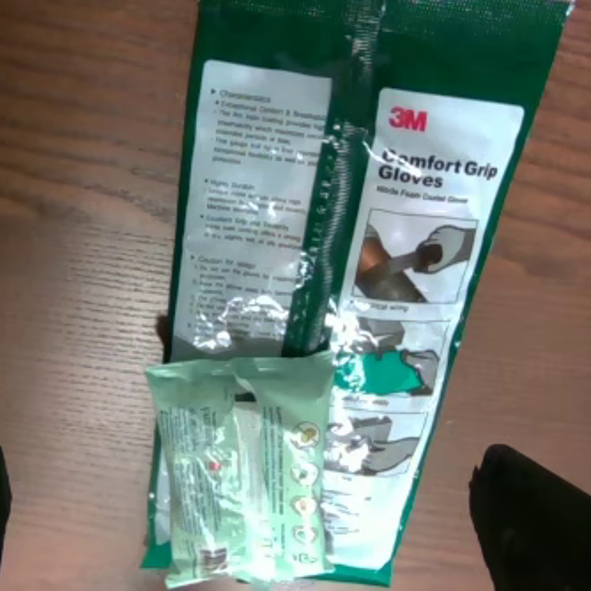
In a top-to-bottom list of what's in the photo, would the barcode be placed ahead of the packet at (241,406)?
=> no
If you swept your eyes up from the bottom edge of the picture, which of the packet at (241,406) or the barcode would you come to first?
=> the barcode
